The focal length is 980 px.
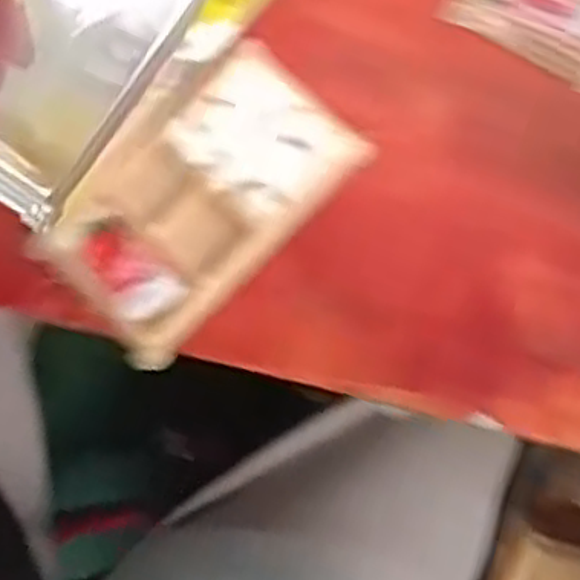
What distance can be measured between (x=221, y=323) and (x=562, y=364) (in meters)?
0.15

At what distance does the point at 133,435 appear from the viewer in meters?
1.07

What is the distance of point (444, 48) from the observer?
0.45 meters

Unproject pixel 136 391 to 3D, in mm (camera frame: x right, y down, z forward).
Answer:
(-169, 109, 1106)

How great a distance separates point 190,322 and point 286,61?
0.426ft

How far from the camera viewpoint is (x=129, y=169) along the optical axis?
0.43 m

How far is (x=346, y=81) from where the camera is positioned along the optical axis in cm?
45.3

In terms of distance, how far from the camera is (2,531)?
507 millimetres

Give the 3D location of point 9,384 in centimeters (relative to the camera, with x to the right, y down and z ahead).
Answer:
(-18.2, 6.0, 64.9)

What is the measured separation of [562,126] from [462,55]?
57 millimetres

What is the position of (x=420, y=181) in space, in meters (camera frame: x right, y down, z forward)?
(0.060, -0.050, 0.446)

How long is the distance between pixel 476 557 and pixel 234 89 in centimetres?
33.2

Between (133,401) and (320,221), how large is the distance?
699 mm

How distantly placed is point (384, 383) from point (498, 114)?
0.445ft

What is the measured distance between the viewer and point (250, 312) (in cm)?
43.5

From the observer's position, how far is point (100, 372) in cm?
108.8

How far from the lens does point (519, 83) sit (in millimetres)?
450

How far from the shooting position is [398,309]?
1.420 ft
